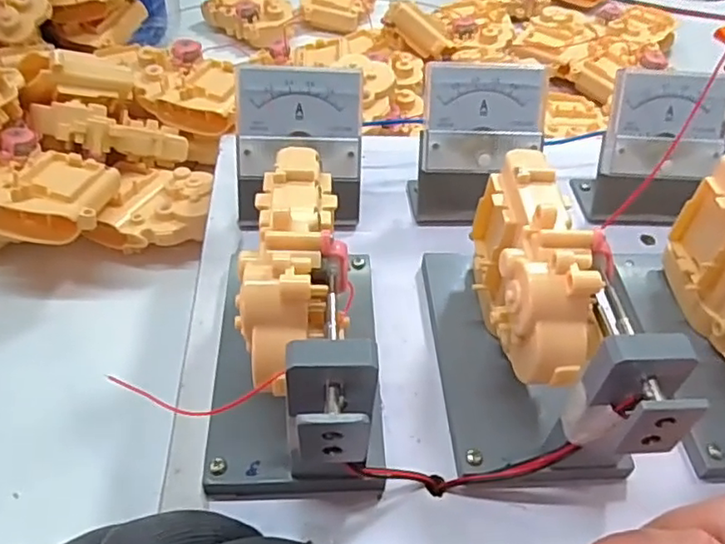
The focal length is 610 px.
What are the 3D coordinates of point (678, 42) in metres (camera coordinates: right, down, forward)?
(0.344, -0.251, 0.666)

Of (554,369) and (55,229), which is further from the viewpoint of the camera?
(55,229)

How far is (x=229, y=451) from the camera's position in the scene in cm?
23.3

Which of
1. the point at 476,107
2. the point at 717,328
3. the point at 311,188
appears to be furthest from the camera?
the point at 476,107

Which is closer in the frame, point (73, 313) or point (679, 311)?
point (679, 311)

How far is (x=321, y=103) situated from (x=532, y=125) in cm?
11.3

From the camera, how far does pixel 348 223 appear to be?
0.333 metres

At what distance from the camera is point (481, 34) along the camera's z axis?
0.593m

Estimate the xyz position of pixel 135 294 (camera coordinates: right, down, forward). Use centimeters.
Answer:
(-14.3, 1.4, 38.5)

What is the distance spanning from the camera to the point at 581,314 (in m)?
0.213

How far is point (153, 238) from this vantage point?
0.382 m

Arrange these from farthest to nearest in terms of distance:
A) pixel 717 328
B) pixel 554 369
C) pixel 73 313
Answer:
pixel 73 313
pixel 717 328
pixel 554 369

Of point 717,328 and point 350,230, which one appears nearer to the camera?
point 717,328

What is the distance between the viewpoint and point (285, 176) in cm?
23.8

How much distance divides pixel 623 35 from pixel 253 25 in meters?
0.368

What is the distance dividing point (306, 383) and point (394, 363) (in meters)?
0.103

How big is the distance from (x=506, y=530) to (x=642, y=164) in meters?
0.216

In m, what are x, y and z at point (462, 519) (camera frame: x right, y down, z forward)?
(0.038, 0.094, 0.232)

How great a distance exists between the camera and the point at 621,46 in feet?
1.916

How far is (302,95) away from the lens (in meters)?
0.308

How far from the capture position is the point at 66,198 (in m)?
0.348

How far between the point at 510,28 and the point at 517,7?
0.257 ft

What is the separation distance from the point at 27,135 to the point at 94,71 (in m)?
0.073
